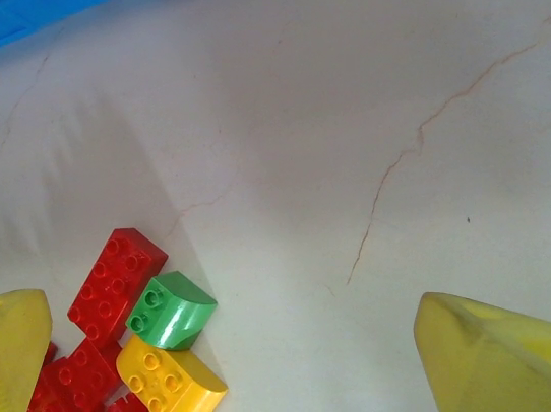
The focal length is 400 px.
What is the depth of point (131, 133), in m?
0.27
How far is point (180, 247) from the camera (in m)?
0.24
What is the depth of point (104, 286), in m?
0.24
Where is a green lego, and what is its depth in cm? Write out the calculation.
Location: (172, 313)
Edge pixels: (150, 343), (191, 282)
Size in pixels = sqrt((191 - 150)^2 + (343 - 282)^2) = 73 px
Physical size ≈ 3.9 cm
Depth = focal length * physical size / size in pixels = 400 * 3.9 / 73 = 21.4 cm
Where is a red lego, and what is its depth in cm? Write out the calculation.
Location: (129, 260)
Edge pixels: (86, 335), (145, 236)
Size in pixels = sqrt((145 - 86)^2 + (335 - 236)^2) = 115 px
Physical size ≈ 6.6 cm
Depth = focal length * physical size / size in pixels = 400 * 6.6 / 115 = 23.0 cm
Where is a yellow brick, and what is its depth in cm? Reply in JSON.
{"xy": [170, 381], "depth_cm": 21.4}
